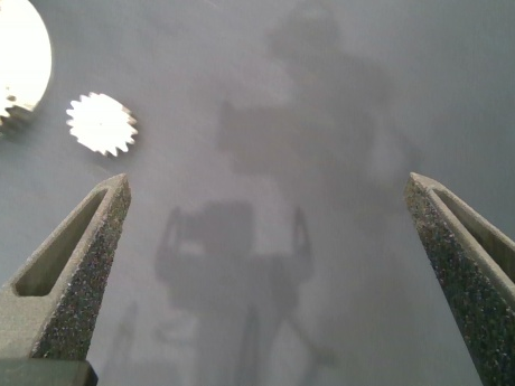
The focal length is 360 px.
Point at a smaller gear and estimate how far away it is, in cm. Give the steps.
Location: (102, 122)
Endpoints: (71, 106), (132, 142)
Size in the image = sqrt((132 - 71)**2 + (142 - 106)**2) = 71 px
Real size ~ 5.3 cm
Depth = focal length * real size / size in the image = 360 * 5.3 / 71 = 26.9 cm
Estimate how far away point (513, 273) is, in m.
0.09
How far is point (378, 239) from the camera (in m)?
0.31
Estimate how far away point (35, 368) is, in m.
0.06
